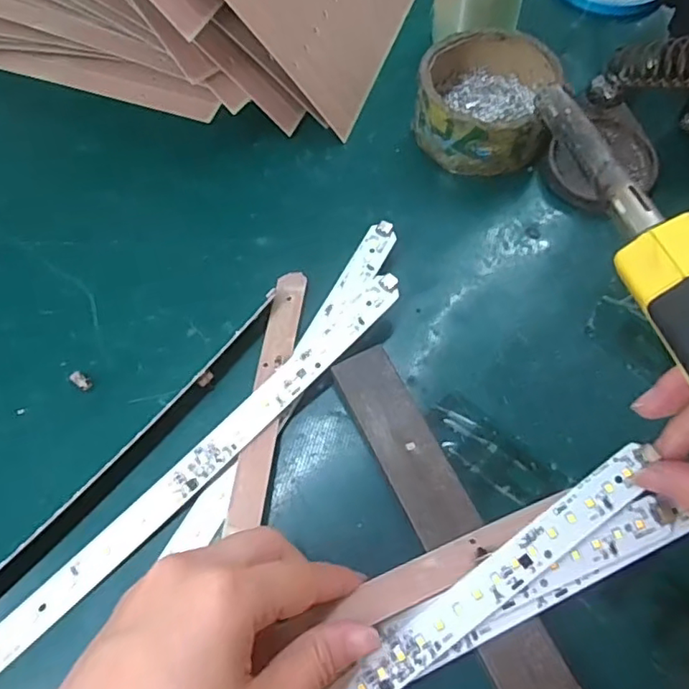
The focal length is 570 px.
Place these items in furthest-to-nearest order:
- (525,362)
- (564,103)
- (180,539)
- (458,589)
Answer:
(525,362) > (180,539) > (458,589) > (564,103)

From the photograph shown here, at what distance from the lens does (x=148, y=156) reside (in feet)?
1.269

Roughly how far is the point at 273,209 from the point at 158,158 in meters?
0.093

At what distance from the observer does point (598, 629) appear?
0.850 feet

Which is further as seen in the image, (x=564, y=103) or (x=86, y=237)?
(x=86, y=237)

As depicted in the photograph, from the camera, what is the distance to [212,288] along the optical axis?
0.339m

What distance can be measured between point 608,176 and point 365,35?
0.265 m

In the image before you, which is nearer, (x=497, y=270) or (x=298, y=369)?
(x=298, y=369)

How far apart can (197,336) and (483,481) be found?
6.84 inches

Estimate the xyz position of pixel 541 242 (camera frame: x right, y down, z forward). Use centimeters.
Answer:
(11.7, -6.1, 33.4)

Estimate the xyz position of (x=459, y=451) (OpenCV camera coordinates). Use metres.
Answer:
(0.059, 0.054, 0.295)

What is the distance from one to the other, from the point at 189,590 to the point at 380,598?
0.088 m

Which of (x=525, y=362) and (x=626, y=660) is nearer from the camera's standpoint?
(x=626, y=660)

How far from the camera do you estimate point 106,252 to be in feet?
1.160

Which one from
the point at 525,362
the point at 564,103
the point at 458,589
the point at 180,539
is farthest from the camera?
the point at 525,362

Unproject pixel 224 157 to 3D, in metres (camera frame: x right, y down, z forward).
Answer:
(-0.081, -0.126, 0.381)

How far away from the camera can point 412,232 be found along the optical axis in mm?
347

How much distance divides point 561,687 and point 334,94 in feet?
1.138

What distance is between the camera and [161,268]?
346 millimetres

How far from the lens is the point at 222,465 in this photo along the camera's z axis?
11.38 inches

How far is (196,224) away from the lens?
36.1 cm

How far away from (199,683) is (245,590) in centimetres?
3.0

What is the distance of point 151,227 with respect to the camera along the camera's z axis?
361mm
